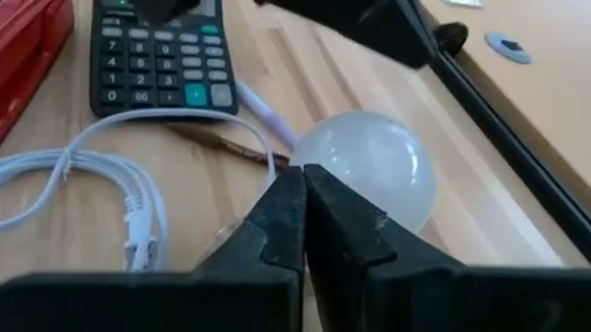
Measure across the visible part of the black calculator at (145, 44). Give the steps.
Real size ≈ 11.6 cm
Edge pixels: (91, 46), (226, 43)
Size in the image = √((226 − 91)² + (46 − 43)²) = 135 px
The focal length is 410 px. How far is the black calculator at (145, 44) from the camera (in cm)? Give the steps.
Distance from the camera = focal length × real size ÷ size in the image = 410 × 11.6 ÷ 135 = 35.2 cm
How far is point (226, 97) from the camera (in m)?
0.347
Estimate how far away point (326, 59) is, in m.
0.461
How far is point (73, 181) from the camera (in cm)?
27.3
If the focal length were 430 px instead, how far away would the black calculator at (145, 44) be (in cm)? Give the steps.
Distance from the camera = focal length × real size ÷ size in the image = 430 × 11.6 ÷ 135 = 36.9 cm
